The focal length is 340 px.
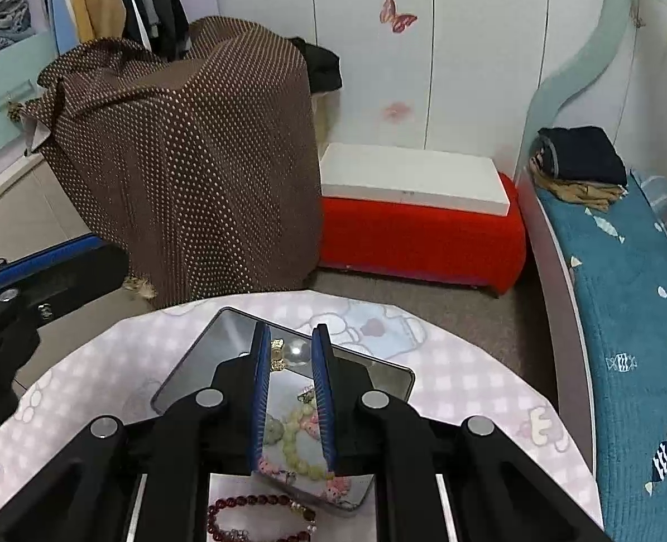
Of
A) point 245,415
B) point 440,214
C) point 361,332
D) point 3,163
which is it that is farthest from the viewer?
point 440,214

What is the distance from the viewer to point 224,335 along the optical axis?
9.21 inches

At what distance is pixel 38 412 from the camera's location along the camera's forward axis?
22.4 centimetres

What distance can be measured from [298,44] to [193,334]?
32.73 inches

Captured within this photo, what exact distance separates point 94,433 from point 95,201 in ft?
2.836

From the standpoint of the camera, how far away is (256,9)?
0.911m

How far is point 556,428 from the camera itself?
22.0 cm

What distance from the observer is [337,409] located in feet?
0.265

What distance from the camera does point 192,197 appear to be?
1.838 ft

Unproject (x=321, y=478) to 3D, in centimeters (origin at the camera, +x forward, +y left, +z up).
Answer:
(21.0, 0.4, -14.5)

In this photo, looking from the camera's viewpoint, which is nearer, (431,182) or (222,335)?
(222,335)

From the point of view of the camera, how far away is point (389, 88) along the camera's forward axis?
106.5cm

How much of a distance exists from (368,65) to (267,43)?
1.526 ft

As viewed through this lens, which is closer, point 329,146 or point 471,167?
point 471,167

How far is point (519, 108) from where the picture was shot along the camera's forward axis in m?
0.989

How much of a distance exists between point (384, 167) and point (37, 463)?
1144mm

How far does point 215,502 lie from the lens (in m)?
0.195

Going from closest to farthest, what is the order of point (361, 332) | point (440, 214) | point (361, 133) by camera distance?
point (361, 332) < point (440, 214) < point (361, 133)

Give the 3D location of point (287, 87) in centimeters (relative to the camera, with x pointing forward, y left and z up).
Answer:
(70.3, 9.7, 41.8)

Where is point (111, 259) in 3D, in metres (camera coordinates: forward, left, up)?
(0.103, 0.077, 0.003)

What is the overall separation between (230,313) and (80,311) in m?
0.808

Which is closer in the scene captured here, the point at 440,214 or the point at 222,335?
the point at 222,335

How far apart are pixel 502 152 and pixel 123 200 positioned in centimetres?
123.8
